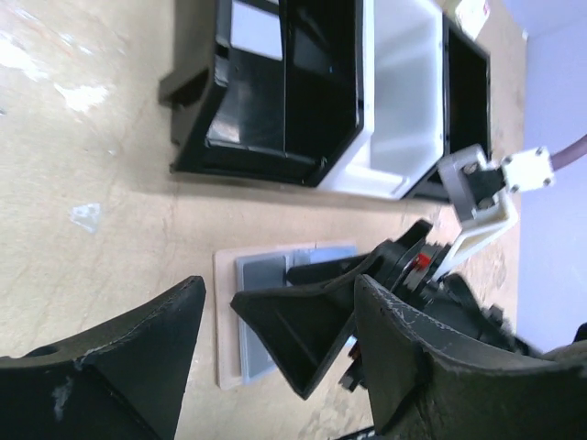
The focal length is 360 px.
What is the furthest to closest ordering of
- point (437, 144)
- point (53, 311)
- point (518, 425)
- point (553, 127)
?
point (553, 127) → point (437, 144) → point (53, 311) → point (518, 425)

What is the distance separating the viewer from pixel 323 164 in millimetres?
268

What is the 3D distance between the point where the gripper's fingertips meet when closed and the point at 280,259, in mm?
153

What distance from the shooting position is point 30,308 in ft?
0.621

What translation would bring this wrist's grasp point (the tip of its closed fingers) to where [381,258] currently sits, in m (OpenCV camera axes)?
(0.048, -0.008, 0.024)

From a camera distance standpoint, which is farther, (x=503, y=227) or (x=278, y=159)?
(x=278, y=159)

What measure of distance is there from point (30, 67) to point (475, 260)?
0.588 metres

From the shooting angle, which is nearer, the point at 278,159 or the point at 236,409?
the point at 278,159

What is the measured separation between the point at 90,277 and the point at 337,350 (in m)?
0.149

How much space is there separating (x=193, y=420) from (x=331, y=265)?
0.149 meters

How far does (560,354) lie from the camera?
14.4cm

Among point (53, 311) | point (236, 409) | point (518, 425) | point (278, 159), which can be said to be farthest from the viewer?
point (236, 409)

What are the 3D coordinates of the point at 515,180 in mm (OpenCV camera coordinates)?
(100, -20, 163)

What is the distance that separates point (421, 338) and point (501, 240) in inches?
25.93

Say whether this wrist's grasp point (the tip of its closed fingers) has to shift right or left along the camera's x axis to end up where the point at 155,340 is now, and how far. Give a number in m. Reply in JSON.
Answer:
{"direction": "left", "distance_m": 0.030}

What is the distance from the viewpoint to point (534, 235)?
720 mm

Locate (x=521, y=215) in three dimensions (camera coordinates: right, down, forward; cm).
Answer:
(46.7, -1.5, 73.8)

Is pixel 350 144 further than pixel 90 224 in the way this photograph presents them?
Yes

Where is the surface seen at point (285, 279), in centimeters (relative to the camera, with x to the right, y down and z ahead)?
(-1.1, 4.8, 30.4)

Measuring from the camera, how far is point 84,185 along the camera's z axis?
207 millimetres

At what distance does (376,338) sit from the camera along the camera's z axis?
0.109 metres

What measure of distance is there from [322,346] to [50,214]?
16.8 centimetres

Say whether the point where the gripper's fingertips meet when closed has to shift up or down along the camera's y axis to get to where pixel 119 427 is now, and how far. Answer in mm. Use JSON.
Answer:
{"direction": "down", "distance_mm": 19}

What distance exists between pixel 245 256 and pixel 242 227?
0.88 inches

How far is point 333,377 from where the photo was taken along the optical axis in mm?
347

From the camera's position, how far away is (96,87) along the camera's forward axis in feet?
0.693

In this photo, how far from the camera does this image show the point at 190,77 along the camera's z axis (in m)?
0.194
